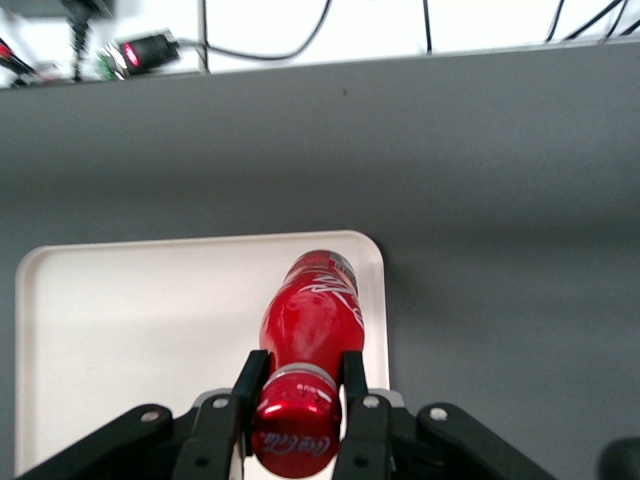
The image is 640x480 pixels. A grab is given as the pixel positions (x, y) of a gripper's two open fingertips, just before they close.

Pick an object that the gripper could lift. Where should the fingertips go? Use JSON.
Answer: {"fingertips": [[119, 32], [124, 84]]}

